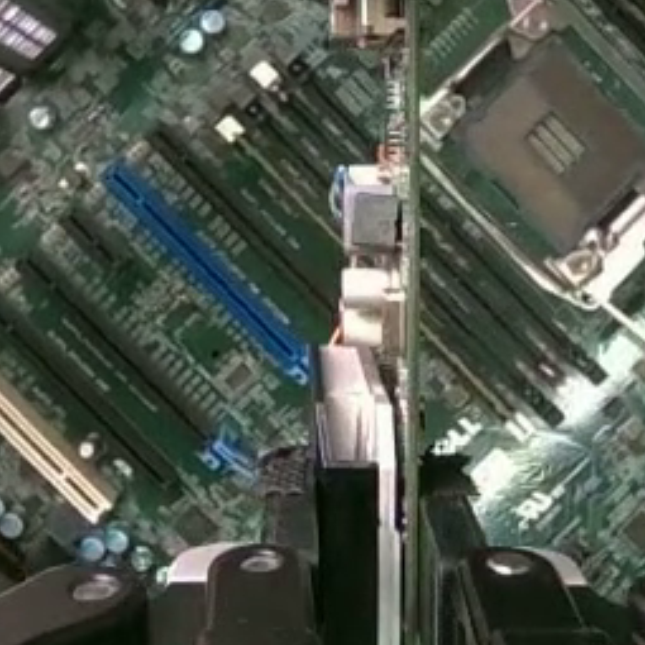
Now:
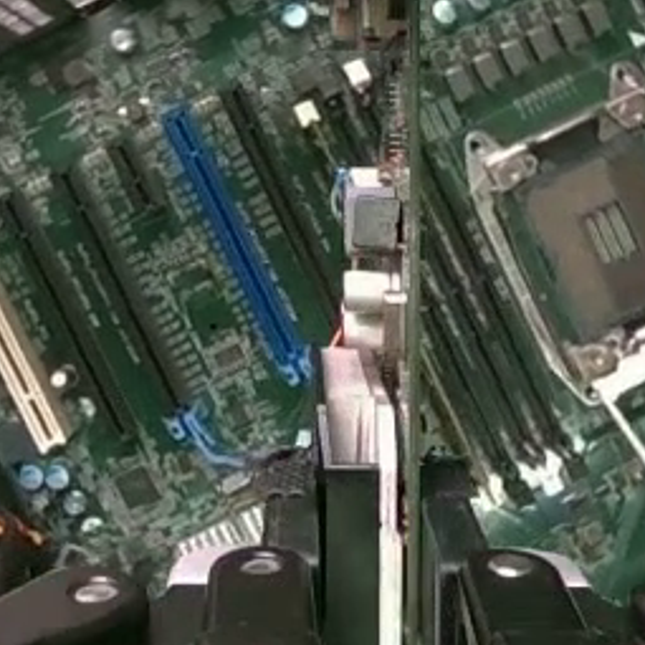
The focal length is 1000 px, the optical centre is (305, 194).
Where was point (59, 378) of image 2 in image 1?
[86, 449]
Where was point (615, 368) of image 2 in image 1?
[602, 267]
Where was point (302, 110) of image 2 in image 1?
[223, 126]
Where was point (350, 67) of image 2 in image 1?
[258, 70]
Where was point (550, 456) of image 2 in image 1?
[567, 370]
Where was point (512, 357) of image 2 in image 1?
[502, 290]
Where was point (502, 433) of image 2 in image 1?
[517, 364]
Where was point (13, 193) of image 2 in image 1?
out of view
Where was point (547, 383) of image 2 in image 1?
[543, 302]
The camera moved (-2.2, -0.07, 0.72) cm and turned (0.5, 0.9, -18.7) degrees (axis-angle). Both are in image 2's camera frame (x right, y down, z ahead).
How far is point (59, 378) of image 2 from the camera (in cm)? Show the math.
Same point in image 1: (86, 449)
Lens distortion: small
Without the rotation = (86, 449) rotated by (-0.5, -0.9, 18.7) degrees = (-3, 372)
Shift in x = -3 − 59 = -62 px
Pixels from centre = -3 − 305 = -308 px
Depth = (focal length × move right − pixels from centre × move ahead) / shift = (1000 × (-2.2) − (-308) × 0.72) / (-62) = (-2200 − (-221.76)) / (-62) = -1978.24 / (-62) = 31.9 cm
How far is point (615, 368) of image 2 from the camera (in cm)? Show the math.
Same point in image 1: (602, 267)
Lens distortion: small
Without the rotation = (602, 267) rotated by (-0.5, -0.9, 18.7) degrees = (545, 364)
Shift in x = 545 − 615 = -70 px
Pixels from centre = 545 − 305 = 240 px
Depth = (focal length × move right − pixels from centre × move ahead) / shift = (1000 × (-2.2) − 240 × 0.72) / (-70) = (-2200 − 172.8) / (-70) = -2372.8 / (-70) = 33.9 cm
